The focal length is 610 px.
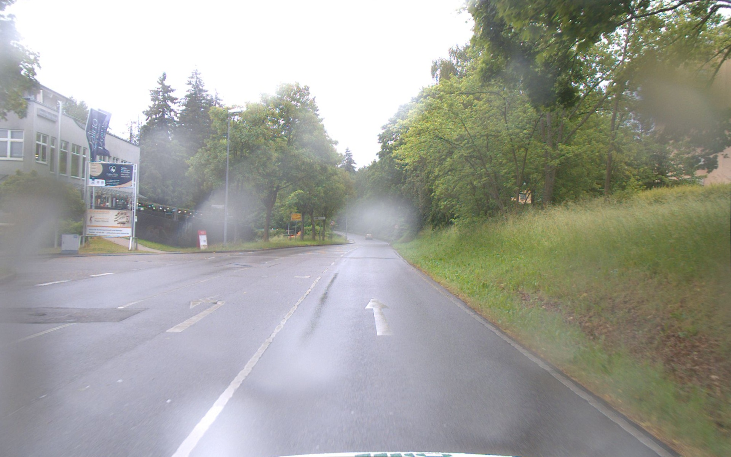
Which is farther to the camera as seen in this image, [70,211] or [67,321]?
[70,211]

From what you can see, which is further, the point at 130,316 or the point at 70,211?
the point at 70,211

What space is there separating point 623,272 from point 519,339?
568 centimetres

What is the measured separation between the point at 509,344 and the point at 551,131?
2596 cm

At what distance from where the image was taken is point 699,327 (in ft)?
29.4

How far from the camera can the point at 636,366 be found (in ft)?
23.1

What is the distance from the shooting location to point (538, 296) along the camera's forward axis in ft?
46.8

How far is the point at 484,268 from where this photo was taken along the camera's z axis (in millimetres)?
21411

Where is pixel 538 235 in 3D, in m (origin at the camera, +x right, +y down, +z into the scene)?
(5.53, 0.36, 20.38)

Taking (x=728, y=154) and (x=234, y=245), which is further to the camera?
(x=234, y=245)

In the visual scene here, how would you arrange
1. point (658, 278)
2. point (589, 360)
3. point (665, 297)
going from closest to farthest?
1. point (589, 360)
2. point (665, 297)
3. point (658, 278)

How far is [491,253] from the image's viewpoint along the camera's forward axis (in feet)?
80.1

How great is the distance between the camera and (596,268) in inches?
565

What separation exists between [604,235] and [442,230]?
37.1 m

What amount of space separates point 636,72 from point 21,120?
15633 mm

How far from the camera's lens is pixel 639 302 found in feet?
36.3

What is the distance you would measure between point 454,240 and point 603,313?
1085 inches

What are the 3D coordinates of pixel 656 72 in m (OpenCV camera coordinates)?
(8.01, -4.08, 17.25)

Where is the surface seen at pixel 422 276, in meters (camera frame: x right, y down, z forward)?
(1.63, 1.56, 19.59)

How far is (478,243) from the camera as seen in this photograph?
30.3m

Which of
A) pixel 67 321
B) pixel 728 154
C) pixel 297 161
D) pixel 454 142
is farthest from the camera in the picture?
pixel 297 161

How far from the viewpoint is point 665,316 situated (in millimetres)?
9965

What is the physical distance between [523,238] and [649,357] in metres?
13.3
